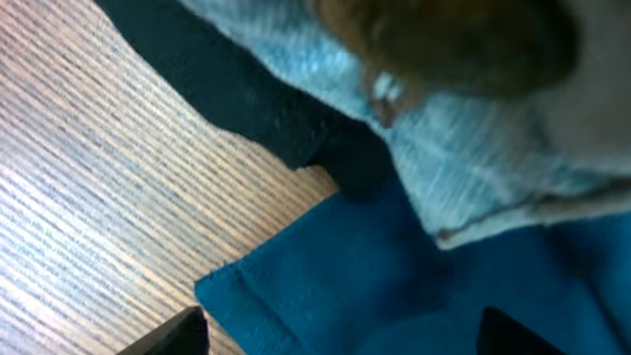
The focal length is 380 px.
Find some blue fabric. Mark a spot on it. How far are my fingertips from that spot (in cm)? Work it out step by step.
Where the fingertips would meet: pixel (342, 326), depth ≈ 9.5 cm
Blue fabric: pixel (349, 306), depth ≈ 11.2 cm
Forward = object depth − fingertip depth = 11.2 − 9.5 = 1.7 cm
Right of the fingertips ≈ 0.2 cm
Down from the fingertips ≈ 0.0 cm
Distance = √(forward² + right² + down²) = √(1.7² + 0.2² + 0.0²) = 1.7 cm
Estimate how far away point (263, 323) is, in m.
0.110
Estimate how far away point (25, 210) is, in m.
0.102
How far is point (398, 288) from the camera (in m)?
0.111
